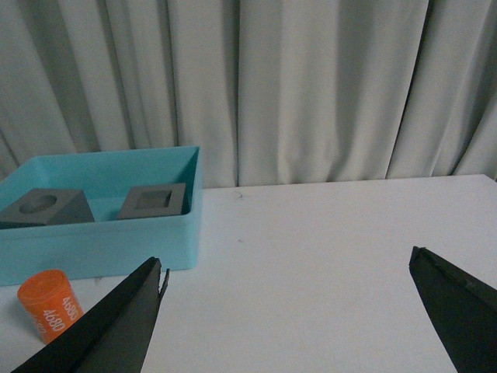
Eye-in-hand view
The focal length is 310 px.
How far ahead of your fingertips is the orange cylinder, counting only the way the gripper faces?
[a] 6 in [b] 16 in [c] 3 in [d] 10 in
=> a
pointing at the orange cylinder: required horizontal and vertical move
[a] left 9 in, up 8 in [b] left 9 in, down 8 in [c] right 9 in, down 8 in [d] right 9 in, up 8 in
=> b
